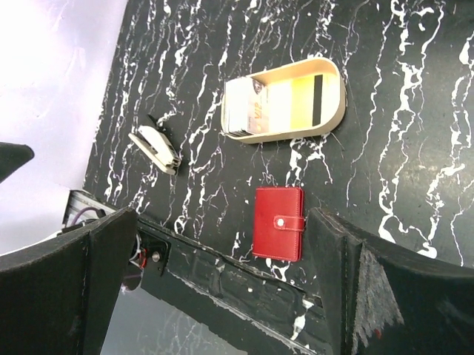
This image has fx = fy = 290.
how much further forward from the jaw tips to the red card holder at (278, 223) 13.5cm.
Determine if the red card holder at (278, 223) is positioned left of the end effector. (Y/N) N.
